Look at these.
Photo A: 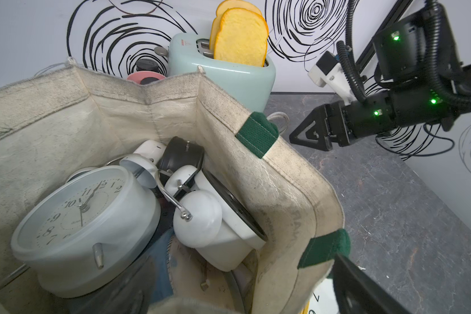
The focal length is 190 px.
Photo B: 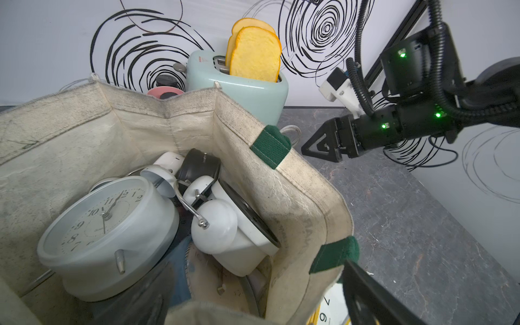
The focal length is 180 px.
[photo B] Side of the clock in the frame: left.
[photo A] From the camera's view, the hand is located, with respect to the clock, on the right.
